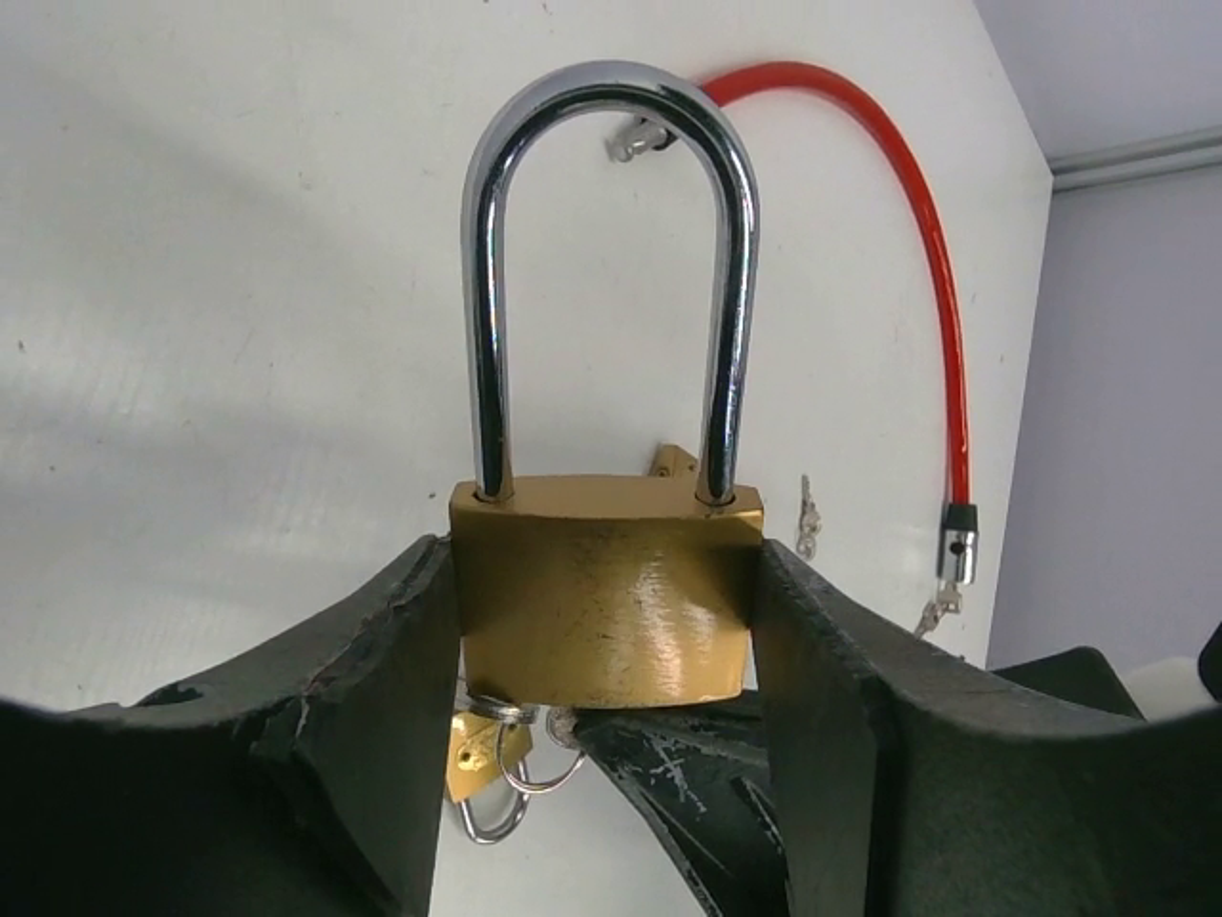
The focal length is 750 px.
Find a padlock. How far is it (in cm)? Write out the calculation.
Location: (604, 587)
Opposite edges: (607, 62), (607, 705)
Size in the image = 705 − 62 = 643 px
Actual size ≈ 11.1 cm
Depth = focal length × actual size ÷ size in the image = 750 × 11.1 ÷ 643 = 12.9 cm
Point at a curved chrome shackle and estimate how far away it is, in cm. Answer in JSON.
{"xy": [642, 90], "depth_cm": 10.4}
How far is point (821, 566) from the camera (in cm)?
44.1
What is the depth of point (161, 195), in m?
0.186
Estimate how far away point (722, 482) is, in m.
0.133
